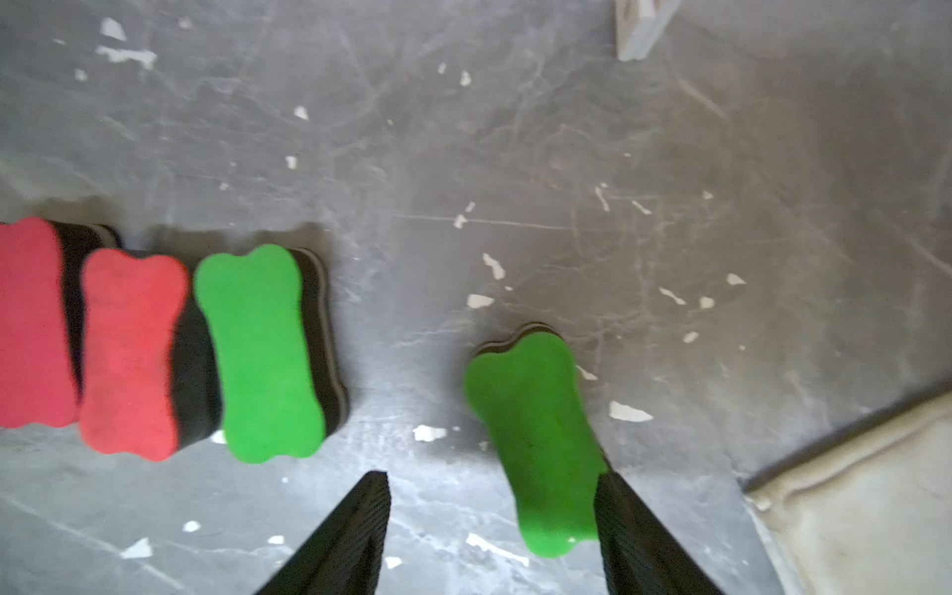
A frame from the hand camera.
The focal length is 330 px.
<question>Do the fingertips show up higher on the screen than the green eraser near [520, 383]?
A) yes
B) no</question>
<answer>B</answer>
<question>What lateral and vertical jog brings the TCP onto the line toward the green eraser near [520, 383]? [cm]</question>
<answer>right by 1.1 centimetres, up by 1.5 centimetres</answer>
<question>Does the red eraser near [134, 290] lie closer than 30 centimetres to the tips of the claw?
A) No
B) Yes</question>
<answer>B</answer>
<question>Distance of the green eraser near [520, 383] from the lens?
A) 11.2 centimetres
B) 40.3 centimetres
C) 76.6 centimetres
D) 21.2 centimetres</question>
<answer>A</answer>
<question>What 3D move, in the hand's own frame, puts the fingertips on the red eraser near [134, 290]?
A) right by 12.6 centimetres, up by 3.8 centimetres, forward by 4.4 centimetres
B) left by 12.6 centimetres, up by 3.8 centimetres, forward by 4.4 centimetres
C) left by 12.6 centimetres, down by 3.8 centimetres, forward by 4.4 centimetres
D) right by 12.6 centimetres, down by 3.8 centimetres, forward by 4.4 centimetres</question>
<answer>B</answer>
